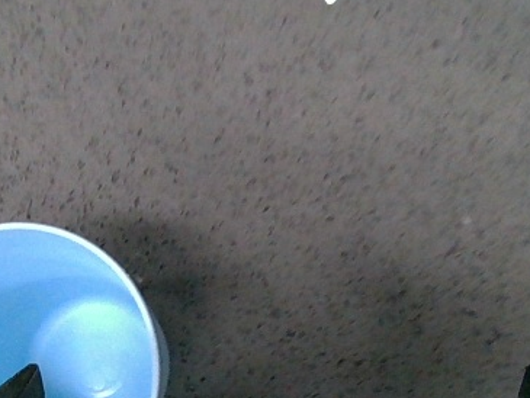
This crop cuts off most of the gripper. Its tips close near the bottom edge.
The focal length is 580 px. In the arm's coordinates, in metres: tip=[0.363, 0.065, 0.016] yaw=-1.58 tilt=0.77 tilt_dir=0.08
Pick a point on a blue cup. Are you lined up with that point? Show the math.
Blue cup: at (10, 295)
Where the gripper would land if lowered vertically: (267, 388)
Gap right in the image ≈ -0.086 m
Gap up in the image ≈ 0.028 m
Image right, in the arm's axes = (cos(yaw), sin(yaw)) = (cos(-1.58), sin(-1.58)) = (-0.009, -1.000)
Image up, in the arm's axes = (-sin(yaw), cos(yaw)) = (1.000, -0.009)
Move = gap right × image right + gap up × image up = -0.086 × (-0.009, -1.000) + 0.028 × (1.000, -0.009) = (0.029, 0.086) m
New position = tip + move = (0.363, 0.065) + (0.029, 0.086) = (0.392, 0.151) m
Length of the move = √(0.029² + 0.086²) = 0.091 m
Lined up (within 0.02 m)? 0.091 ≥ 0.02, so no
